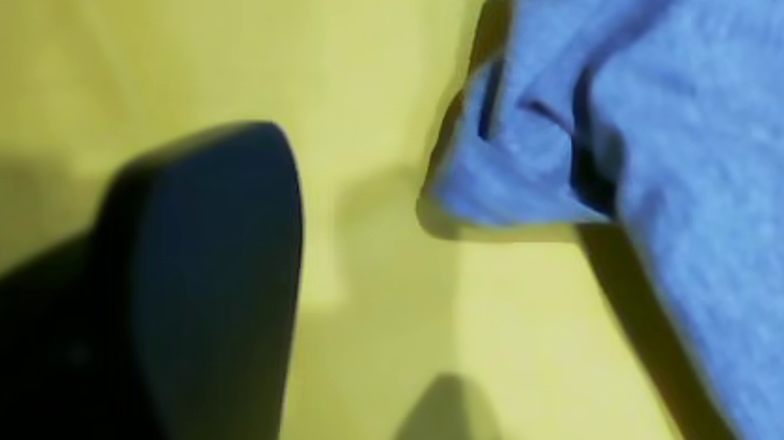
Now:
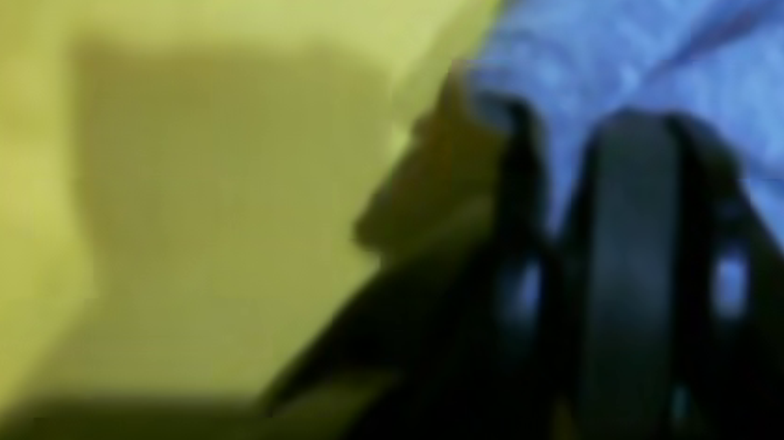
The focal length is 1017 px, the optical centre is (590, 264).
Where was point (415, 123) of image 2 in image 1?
[472, 91]
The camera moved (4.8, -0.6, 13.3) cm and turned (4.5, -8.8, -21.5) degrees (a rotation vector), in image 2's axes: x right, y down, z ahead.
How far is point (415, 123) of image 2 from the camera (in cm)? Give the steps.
In image 1: (472, 91)
Lens distortion: small
Corrected for the turn = (472, 91) rotated by (-4.5, 8.8, 21.5) degrees = (682, 169)
Parallax in x = 682 - 415 = 267 px
Pixels from centre = 682 - 590 = 92 px
Depth = (focal length * move right - pixels from centre * move ahead) / parallax = (1017 * 4.8 - 92 * 13.3) / 267 = (4881.6 - 1223.6) / 267 = 3658 / 267 = 13.7 cm
